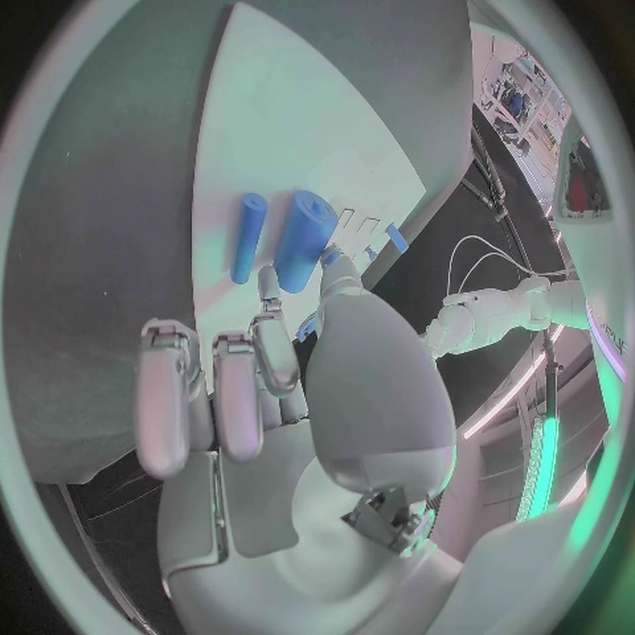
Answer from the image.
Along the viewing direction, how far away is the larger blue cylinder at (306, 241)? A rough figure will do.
It's about 4 inches away.

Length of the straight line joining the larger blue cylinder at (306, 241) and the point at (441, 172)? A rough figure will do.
roughly 14 inches

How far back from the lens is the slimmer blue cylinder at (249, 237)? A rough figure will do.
Approximately 4 inches.

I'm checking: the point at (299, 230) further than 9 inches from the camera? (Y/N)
N.

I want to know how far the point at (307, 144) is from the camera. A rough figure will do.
The camera is 3 inches from the point at (307, 144).

